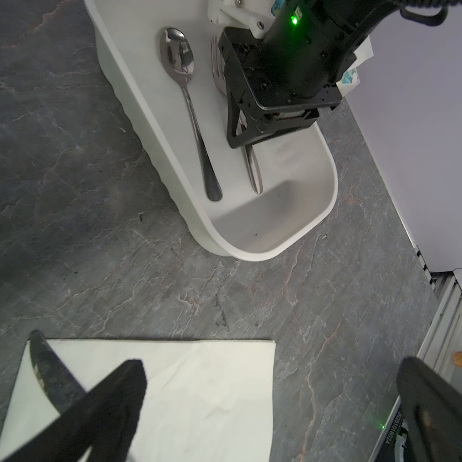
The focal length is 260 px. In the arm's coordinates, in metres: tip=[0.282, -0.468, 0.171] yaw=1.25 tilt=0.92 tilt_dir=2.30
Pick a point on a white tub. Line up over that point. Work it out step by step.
White tub: at (291, 235)
Where the gripper would land: (165, 342)
Offset right in the picture ≈ 0.085 m
Offset up in the picture ≈ 0.082 m
Picture right, in the arm's axes = (cos(yaw), sin(yaw)) = (cos(1.25), sin(1.25)) = (0.315, 0.949)
Picture up, in the arm's axes = (-sin(yaw), cos(yaw)) = (-0.949, 0.315)
Move = offset right * picture right + offset up * picture up = 0.085 * (0.315, 0.949) + 0.082 * (-0.949, 0.315) = (-0.051, 0.106) m
Goal = tip + move = (0.282, -0.468) + (-0.051, 0.106) = (0.231, -0.362) m
Distance to move = sqrt((-0.051)^2 + 0.106^2) = 0.118 m
Already lined up (within 0.02 m)? 0.118 >= 0.02, so no
